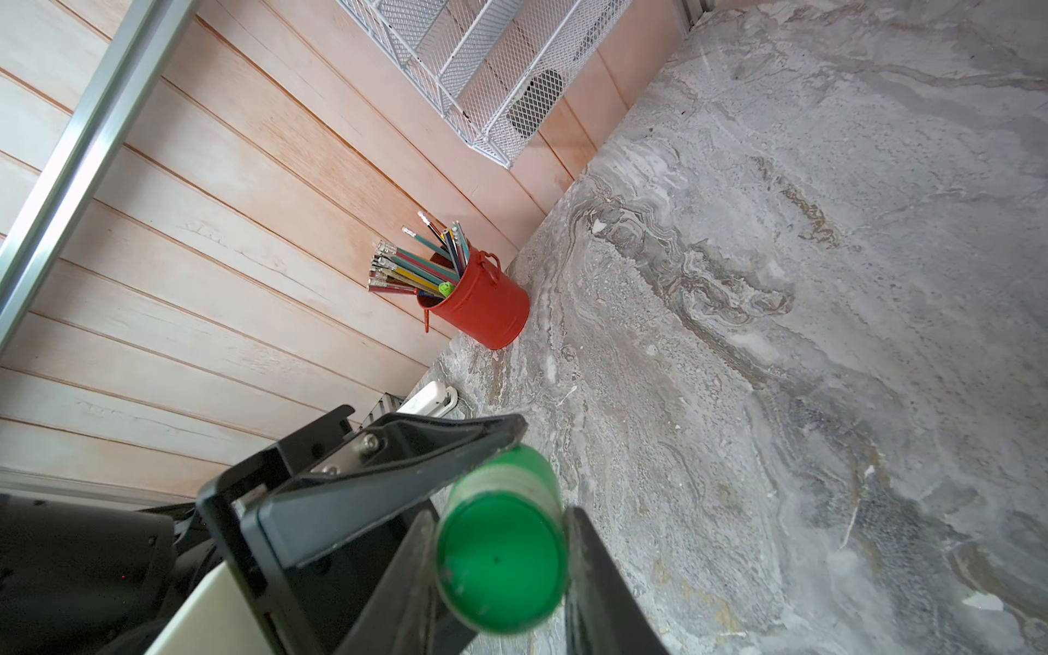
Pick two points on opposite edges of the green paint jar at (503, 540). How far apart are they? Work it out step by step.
Real size ~ 2.8 cm
Edges: (438, 540), (566, 540)
Size in pixels = 566 - 438 = 128 px
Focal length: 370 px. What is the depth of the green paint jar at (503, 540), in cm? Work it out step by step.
Depth = focal length * real size / size in pixels = 370 * 2.8 / 128 = 8.1 cm
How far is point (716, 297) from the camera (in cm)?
32.6
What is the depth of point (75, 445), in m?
0.504
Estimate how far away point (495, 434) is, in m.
0.106
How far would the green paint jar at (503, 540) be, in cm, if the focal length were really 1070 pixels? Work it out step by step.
Depth = focal length * real size / size in pixels = 1070 * 2.8 / 128 = 23.4 cm
